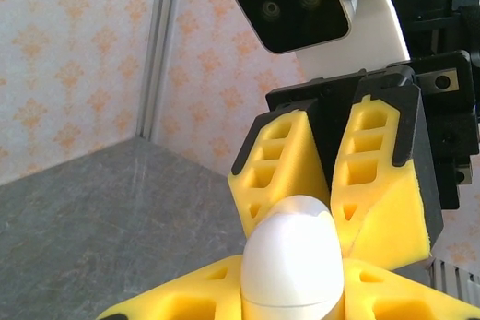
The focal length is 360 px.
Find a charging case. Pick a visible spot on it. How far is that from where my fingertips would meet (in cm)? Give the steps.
Where the fingertips would meet: at (294, 277), depth ≈ 9.4 cm
Charging case: at (293, 281), depth ≈ 6.8 cm
Ahead = object depth - fingertip depth = 6.8 - 9.4 = -2.6 cm
Right of the fingertips ≈ -0.1 cm
Down from the fingertips ≈ -0.9 cm
Total distance = √(ahead² + right² + down²) = √((-2.6)² + (-0.1)² + (-0.9)²) = 2.8 cm
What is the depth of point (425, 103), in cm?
15.6
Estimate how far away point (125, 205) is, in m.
0.620
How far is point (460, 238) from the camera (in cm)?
71.9
